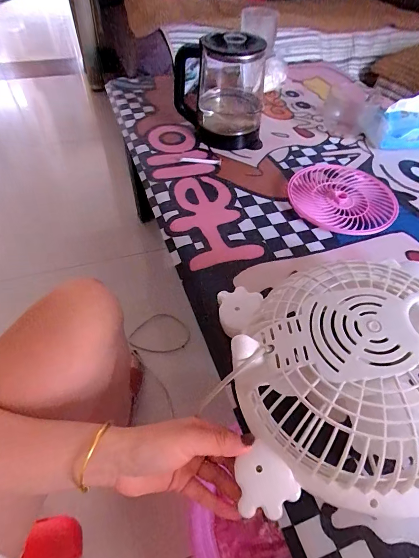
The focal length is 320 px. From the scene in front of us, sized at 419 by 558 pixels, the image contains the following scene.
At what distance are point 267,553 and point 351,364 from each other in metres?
0.56

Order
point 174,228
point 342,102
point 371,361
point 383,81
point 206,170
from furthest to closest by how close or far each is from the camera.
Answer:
point 383,81
point 342,102
point 206,170
point 174,228
point 371,361

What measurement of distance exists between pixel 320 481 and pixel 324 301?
0.486 ft

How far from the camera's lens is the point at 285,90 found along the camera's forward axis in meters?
0.85

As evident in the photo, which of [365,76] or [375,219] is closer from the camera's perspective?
[375,219]

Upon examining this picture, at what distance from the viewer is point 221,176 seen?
1.951 ft

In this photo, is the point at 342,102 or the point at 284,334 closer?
the point at 284,334

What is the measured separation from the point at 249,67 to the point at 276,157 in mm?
167

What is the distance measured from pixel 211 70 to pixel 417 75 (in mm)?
1149

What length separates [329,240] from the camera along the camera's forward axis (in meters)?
0.50

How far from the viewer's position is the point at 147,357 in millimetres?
850

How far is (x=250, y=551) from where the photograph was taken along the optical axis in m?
0.59

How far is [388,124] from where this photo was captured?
0.65m

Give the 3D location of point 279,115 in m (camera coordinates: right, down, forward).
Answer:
(0.155, -0.364, 0.708)

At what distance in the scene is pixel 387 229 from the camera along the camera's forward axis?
0.51m

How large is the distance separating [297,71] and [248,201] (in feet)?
1.88

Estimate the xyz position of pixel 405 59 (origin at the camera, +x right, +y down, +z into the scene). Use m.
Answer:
(0.795, -0.889, 1.293)

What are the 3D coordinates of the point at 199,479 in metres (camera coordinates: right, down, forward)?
(-0.010, 0.204, 0.324)

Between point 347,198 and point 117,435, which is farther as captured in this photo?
point 347,198

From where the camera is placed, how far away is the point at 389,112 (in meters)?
0.64

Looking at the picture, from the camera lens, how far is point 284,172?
61.0cm

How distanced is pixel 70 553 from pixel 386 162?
0.95 m

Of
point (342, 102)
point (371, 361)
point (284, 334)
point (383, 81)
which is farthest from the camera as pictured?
point (383, 81)
